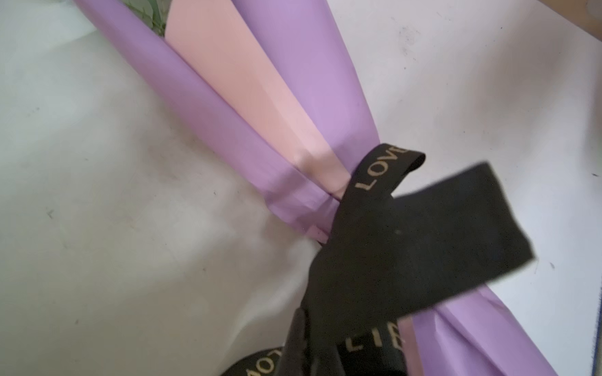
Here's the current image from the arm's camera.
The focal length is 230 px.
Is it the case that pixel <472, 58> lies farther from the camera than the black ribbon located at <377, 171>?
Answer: yes
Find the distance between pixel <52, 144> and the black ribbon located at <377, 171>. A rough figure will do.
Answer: 239 millimeters
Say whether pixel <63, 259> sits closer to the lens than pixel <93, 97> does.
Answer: yes
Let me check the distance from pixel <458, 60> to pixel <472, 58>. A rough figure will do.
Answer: 23 millimeters
